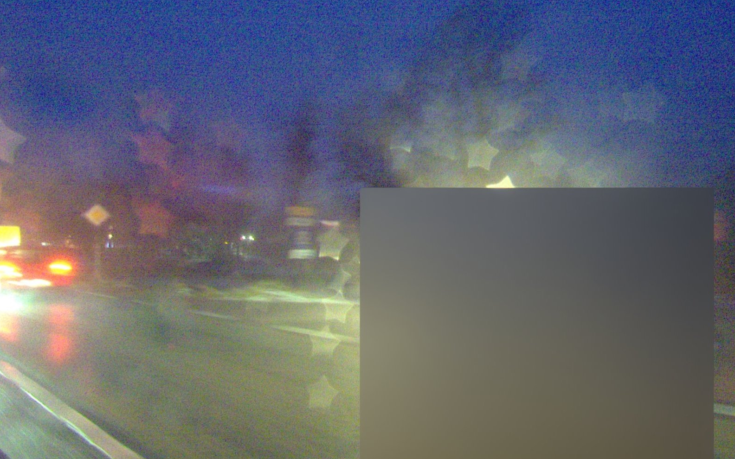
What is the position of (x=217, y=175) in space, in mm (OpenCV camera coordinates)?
(-7427, -2604, 23015)

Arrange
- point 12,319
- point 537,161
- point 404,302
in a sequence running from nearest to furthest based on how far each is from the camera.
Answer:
1. point 12,319
2. point 404,302
3. point 537,161

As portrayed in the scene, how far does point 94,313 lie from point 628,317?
1299 cm

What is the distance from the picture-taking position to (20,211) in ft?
100

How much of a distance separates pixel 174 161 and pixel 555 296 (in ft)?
82.3

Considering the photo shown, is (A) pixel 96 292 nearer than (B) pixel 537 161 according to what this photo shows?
Yes

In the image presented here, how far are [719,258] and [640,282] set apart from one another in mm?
7712

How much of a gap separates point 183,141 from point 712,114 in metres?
27.7

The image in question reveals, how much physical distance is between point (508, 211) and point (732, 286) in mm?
12025

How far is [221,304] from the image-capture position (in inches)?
449

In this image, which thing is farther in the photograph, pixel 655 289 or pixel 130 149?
pixel 130 149

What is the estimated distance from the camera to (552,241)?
33.6ft

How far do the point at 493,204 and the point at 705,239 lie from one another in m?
11.4

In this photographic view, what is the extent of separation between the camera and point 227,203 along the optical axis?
24056mm

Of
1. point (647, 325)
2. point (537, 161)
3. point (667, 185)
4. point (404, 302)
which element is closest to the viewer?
point (647, 325)

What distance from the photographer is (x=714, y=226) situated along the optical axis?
20751mm

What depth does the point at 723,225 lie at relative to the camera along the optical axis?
20567mm

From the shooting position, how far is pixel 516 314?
28.4 ft

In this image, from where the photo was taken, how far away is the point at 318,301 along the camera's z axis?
472 inches

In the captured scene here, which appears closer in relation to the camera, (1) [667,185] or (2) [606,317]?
(2) [606,317]

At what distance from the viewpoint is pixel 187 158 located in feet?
95.0

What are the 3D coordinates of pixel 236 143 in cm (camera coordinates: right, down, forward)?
(-686, -437, 2433)

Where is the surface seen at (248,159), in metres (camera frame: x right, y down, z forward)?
(-7.30, -4.18, 28.55)
